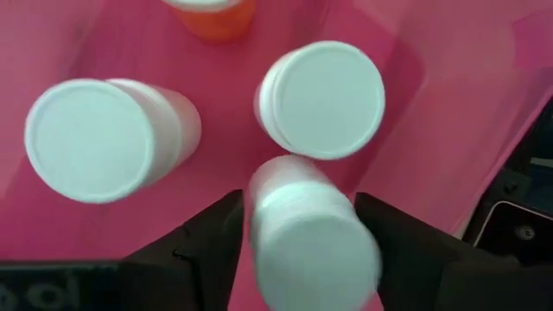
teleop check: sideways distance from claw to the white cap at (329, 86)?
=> right 0.5cm
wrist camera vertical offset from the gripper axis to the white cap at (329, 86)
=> up 4.7cm
